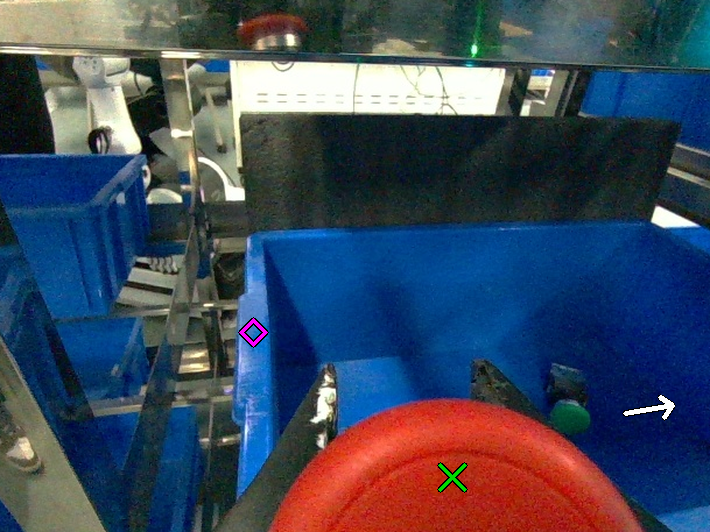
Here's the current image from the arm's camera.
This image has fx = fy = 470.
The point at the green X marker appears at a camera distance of 6 cm.
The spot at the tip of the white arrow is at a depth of 51 cm.
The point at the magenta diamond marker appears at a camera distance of 33 cm.
